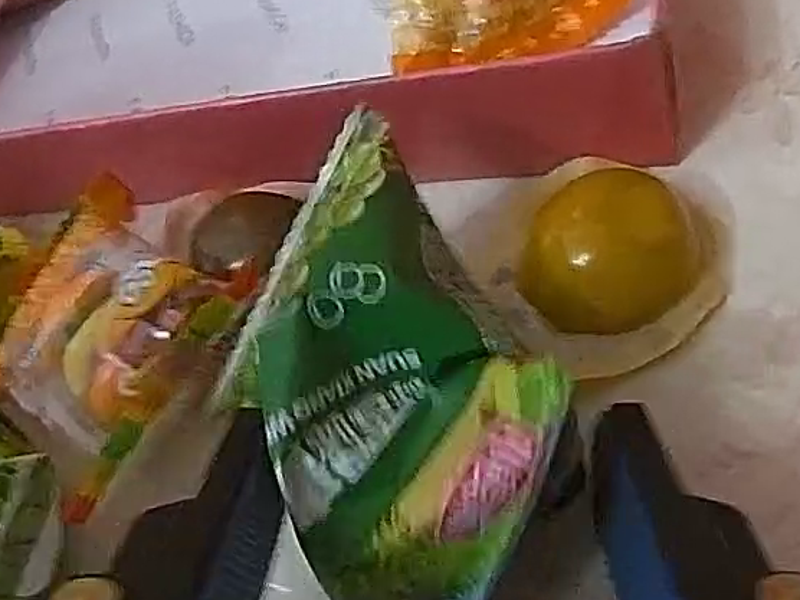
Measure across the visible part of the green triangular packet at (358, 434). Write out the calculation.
Actual span ≈ 3.5 cm
Edge pixels: (279, 492), (505, 328)
Span in the image = sqrt((505 - 279)^2 + (492 - 328)^2) = 279 px
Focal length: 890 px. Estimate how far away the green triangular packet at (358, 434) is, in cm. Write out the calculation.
Depth = focal length * actual span / span in the image = 890 * 3.5 / 279 = 11.2 cm
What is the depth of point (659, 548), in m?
0.09
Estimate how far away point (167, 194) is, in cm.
17.5
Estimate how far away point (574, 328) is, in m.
0.13
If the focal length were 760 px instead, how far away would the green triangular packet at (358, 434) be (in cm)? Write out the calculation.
Depth = focal length * actual span / span in the image = 760 * 3.5 / 279 = 9.5 cm
